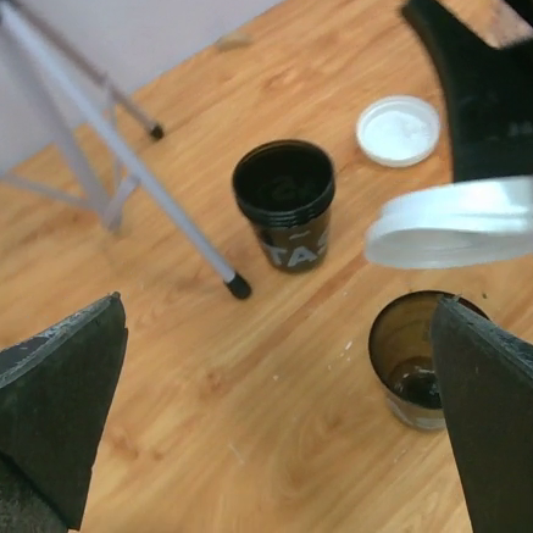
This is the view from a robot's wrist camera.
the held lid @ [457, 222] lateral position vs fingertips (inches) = right: 2.4
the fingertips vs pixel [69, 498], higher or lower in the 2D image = higher
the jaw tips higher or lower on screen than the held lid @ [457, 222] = lower
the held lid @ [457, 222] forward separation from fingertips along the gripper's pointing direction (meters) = 0.039
